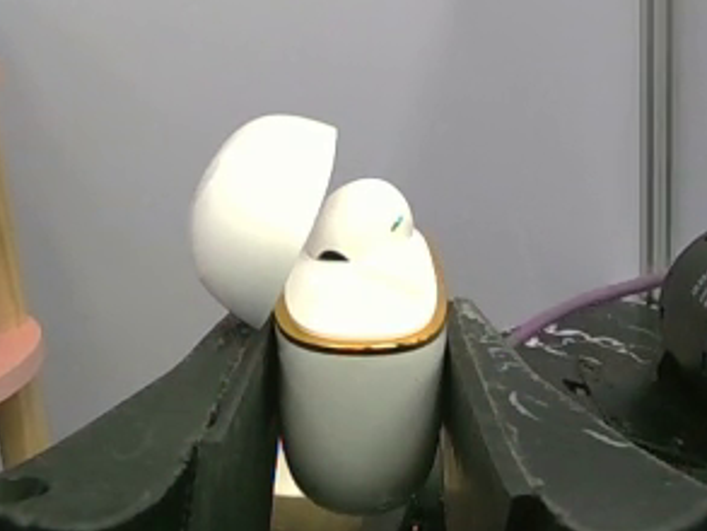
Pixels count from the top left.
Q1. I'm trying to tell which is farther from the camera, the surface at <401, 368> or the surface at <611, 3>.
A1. The surface at <611, 3>.

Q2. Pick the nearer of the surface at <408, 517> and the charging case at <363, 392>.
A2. The charging case at <363, 392>.

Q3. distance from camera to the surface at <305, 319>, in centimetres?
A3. Roughly 11.6 cm.

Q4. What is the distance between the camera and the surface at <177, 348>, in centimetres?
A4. Roughly 81.7 cm.

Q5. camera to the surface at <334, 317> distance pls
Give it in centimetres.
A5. Roughly 11.5 cm.

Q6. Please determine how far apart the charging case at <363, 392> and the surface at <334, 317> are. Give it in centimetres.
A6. Roughly 1.0 cm.

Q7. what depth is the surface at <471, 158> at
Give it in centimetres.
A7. Roughly 94.3 cm.

